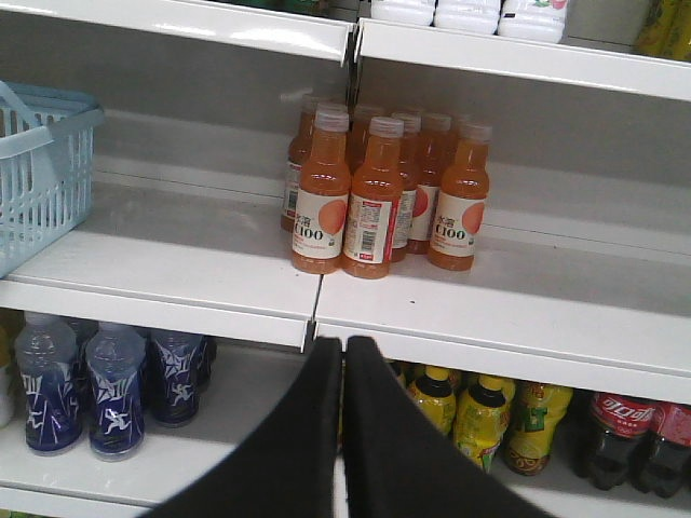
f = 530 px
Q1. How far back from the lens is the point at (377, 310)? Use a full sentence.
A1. The point at (377, 310) is at a depth of 60.5 cm.

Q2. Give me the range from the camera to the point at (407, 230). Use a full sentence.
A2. The range from the camera to the point at (407, 230) is 72.8 cm.

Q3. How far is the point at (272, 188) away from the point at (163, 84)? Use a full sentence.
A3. The distance from the point at (272, 188) to the point at (163, 84) is 22.7 cm.

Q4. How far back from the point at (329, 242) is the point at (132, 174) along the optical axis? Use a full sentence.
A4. The difference in camera distance, the point at (132, 174) minus the point at (329, 242), is 21.6 cm.

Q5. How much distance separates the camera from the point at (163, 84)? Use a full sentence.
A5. The distance from the camera to the point at (163, 84) is 82.2 cm.

